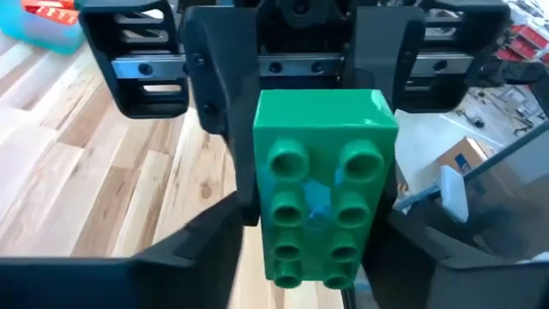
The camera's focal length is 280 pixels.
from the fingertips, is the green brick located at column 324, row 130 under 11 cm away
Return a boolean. True
